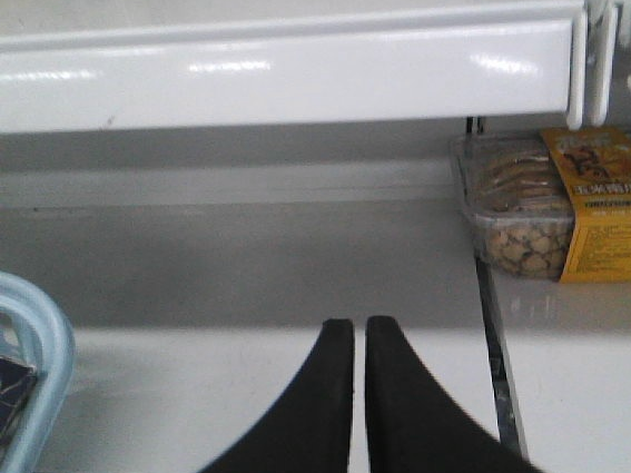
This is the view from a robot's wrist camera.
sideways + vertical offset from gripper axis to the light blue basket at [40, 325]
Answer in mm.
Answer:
The gripper should go 166 mm left and 85 mm down.
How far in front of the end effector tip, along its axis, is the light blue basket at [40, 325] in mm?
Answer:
155 mm more.
